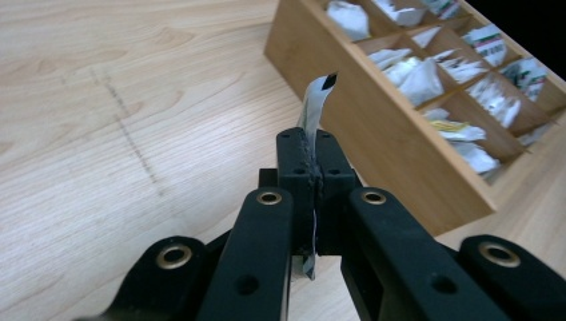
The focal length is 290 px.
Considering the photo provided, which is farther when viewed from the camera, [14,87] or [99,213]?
[14,87]

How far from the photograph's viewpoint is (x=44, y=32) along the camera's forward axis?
0.744 feet

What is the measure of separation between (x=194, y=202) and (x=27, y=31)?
7.52 inches

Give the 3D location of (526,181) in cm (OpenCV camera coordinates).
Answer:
(27.1, 2.4, 31.7)

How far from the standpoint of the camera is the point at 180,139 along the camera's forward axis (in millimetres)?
215

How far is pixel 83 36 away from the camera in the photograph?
0.236 meters

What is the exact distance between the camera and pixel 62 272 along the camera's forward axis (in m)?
0.152

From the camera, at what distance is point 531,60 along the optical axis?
0.963 feet

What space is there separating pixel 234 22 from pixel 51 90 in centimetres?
18.2

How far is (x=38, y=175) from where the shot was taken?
17.2cm

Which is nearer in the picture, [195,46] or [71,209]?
[71,209]

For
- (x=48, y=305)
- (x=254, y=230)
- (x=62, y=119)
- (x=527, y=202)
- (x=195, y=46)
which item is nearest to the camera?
(x=254, y=230)

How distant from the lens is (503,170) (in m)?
0.200

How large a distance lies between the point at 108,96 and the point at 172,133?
0.055 metres

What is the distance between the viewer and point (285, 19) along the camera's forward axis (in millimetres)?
251

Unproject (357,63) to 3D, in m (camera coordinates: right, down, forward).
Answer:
(0.055, -0.070, 0.209)

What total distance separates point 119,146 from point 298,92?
0.157 m

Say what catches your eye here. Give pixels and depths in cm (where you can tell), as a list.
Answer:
- packet (315, 100)
- box wall (374, 126): 21.7 cm
